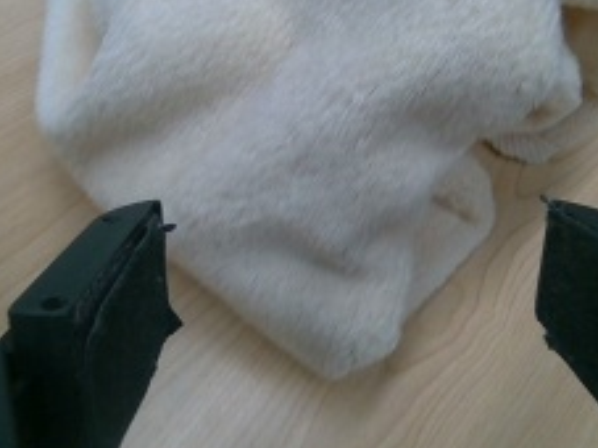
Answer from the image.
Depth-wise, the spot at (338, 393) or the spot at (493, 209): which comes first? the spot at (338, 393)
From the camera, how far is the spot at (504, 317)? approximately 0.210m
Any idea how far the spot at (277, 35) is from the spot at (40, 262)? approximately 0.117m
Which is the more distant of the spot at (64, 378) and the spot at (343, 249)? the spot at (343, 249)
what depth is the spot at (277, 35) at approximately 0.173m
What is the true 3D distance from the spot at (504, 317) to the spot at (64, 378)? approximately 0.176m
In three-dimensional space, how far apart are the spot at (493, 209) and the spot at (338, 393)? approximately 0.100m
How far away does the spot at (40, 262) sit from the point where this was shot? approximately 0.205m
